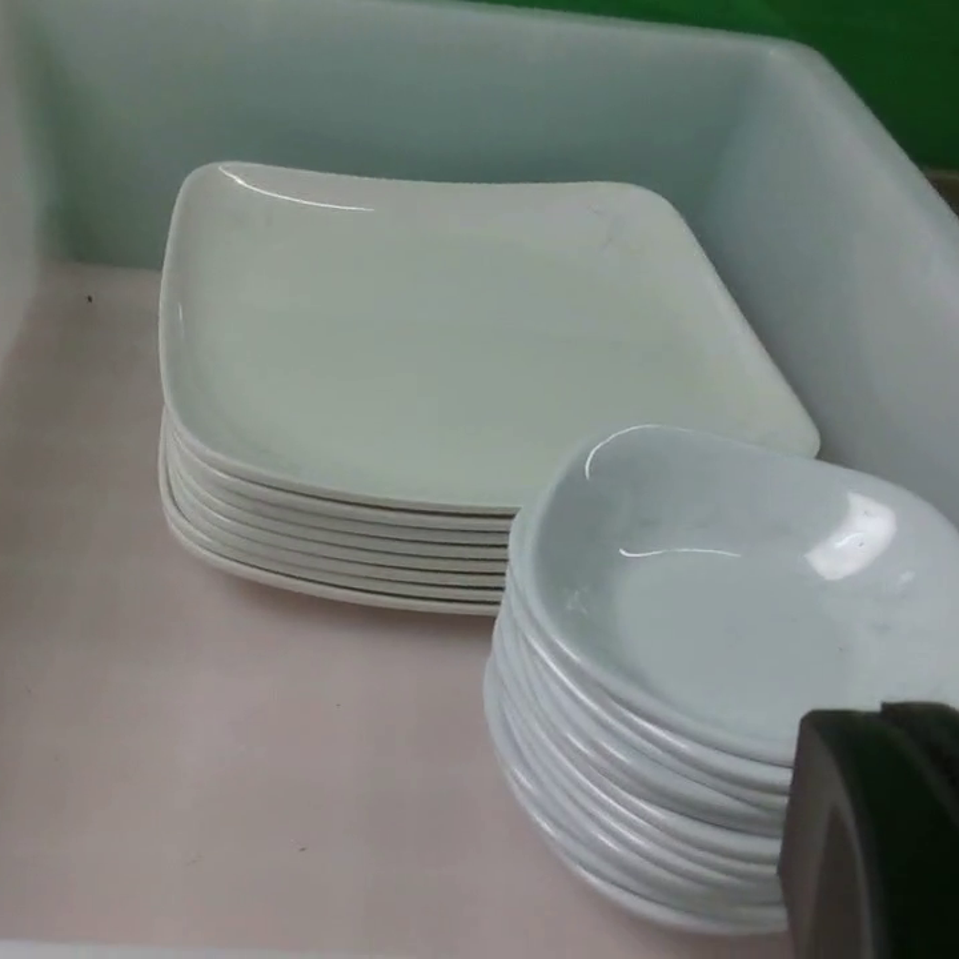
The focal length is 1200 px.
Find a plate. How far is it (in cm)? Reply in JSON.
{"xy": [425, 330], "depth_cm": 52.3}
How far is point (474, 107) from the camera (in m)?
0.57
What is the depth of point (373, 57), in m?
0.55
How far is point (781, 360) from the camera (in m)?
0.53
